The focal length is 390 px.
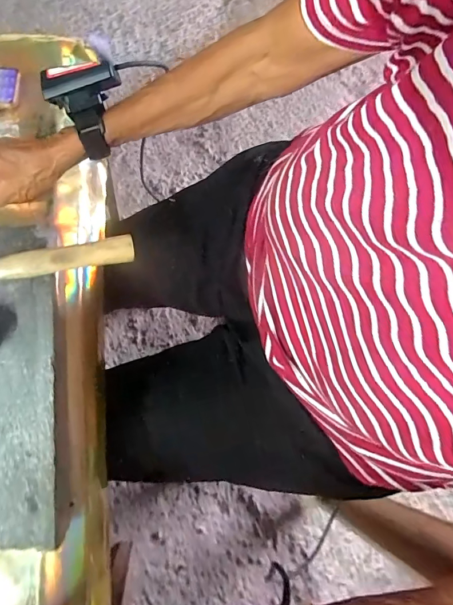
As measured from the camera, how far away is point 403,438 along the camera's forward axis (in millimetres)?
278

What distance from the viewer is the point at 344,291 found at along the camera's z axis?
27.2 centimetres

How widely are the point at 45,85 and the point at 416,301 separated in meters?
0.332

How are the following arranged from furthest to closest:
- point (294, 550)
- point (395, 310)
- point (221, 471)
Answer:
point (294, 550) → point (221, 471) → point (395, 310)

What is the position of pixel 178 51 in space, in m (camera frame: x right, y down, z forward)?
(-0.157, -0.804, 1.131)

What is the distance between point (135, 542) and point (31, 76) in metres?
0.817

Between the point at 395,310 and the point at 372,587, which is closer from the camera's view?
the point at 395,310

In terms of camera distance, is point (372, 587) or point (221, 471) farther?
point (372, 587)

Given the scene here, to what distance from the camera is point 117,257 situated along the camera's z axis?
0.328m

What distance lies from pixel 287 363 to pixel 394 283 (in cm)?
13.0

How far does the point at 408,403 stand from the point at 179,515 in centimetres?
70.3

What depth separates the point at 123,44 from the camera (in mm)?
1100

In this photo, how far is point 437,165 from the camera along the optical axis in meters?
0.204

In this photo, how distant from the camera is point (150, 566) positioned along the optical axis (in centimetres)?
79.7

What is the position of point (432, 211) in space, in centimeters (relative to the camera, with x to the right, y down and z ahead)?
(9.6, -4.8, 20.8)

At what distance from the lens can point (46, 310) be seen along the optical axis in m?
0.315

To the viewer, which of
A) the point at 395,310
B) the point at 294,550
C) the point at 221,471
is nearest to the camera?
the point at 395,310

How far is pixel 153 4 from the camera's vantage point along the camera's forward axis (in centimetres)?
116.8

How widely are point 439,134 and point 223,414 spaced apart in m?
0.335

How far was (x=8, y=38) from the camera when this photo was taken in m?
0.427

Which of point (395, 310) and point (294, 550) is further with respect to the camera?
point (294, 550)

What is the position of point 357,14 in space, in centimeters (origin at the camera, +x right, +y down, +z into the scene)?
(7.7, -17.7, 23.2)

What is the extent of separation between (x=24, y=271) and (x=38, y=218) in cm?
11.2
